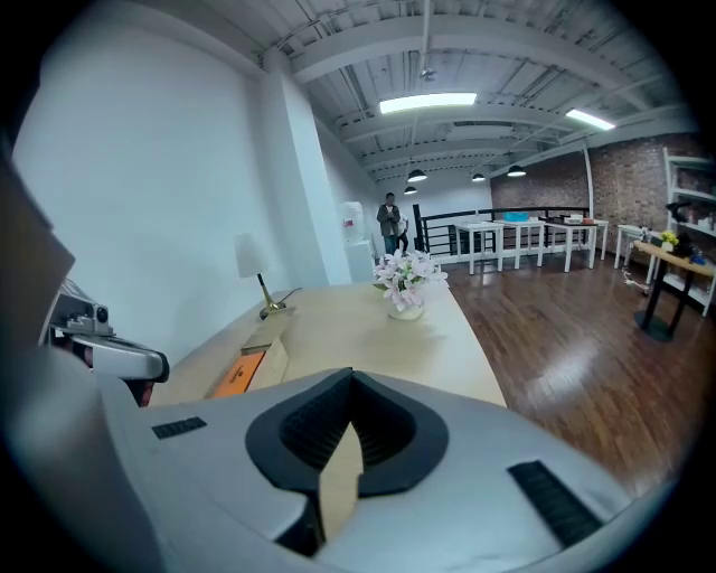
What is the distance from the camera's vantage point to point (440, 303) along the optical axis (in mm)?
522

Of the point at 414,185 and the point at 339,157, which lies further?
the point at 414,185

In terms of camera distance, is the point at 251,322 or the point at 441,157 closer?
the point at 251,322

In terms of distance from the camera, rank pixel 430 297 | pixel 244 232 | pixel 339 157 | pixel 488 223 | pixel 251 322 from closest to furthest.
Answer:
1. pixel 430 297
2. pixel 251 322
3. pixel 244 232
4. pixel 488 223
5. pixel 339 157

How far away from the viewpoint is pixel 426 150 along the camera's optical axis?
10.925 ft

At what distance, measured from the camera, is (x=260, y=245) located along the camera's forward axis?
62.4cm

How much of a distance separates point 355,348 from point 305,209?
3.430 feet

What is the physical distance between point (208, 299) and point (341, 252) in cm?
119.1

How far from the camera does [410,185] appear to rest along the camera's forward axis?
461.6 centimetres

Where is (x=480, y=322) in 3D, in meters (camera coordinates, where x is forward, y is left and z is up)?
(1.337, -1.139, -0.357)

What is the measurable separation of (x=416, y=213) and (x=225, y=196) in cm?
382.7

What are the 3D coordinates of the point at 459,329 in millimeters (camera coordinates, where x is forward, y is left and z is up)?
(391, -264, -117)

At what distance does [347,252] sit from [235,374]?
1.60 m

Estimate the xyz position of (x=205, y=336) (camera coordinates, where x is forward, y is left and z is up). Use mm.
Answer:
(591, 684, -235)

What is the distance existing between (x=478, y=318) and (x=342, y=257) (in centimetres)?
145.2

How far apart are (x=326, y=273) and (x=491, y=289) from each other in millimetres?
2009

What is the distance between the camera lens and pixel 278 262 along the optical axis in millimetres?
1136

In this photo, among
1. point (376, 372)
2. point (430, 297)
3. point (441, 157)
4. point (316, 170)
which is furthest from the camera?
point (441, 157)

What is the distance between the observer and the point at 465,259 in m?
2.88

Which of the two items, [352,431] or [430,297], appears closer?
[352,431]

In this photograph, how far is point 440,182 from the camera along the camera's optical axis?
4297mm

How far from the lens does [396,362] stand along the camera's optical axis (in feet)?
1.16

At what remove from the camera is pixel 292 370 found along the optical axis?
1.259 feet
